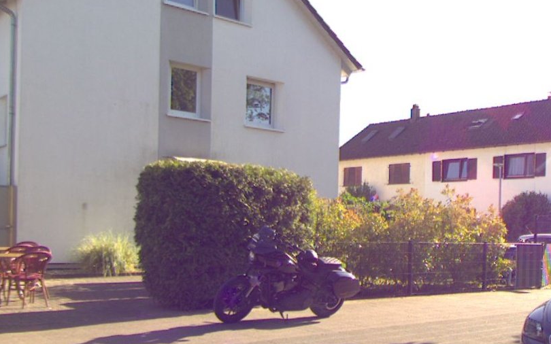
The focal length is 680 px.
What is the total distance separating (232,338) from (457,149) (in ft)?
111

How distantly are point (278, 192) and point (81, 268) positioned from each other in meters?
6.79

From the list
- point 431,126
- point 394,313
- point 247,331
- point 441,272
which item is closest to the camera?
point 247,331

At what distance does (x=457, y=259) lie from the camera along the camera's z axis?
14.3 metres

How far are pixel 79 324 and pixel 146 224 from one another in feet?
7.22

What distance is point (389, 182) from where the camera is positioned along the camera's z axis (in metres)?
43.6

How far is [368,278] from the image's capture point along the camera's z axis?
12970 millimetres

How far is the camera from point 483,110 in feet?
139

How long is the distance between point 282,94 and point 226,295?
12238mm

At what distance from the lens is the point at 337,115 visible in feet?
71.3

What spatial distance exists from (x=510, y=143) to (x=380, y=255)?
26.1 meters

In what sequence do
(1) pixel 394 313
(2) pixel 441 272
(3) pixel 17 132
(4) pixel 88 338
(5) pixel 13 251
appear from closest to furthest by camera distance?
(4) pixel 88 338, (1) pixel 394 313, (5) pixel 13 251, (2) pixel 441 272, (3) pixel 17 132

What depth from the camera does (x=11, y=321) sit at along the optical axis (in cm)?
859

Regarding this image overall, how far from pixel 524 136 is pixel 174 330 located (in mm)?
31035

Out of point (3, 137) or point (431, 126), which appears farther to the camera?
point (431, 126)

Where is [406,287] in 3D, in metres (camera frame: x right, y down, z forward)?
(2.66, 2.26, 13.45)

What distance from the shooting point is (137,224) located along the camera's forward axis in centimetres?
1052

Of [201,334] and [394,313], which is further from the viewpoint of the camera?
[394,313]

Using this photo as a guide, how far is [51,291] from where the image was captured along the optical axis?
1173 cm

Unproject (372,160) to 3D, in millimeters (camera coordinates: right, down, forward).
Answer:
(6483, -697, 44953)

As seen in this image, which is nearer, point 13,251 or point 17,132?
point 13,251

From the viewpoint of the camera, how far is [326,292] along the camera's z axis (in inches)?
386

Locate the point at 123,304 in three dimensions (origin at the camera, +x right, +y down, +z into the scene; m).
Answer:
(-2.31, 1.95, 10.29)
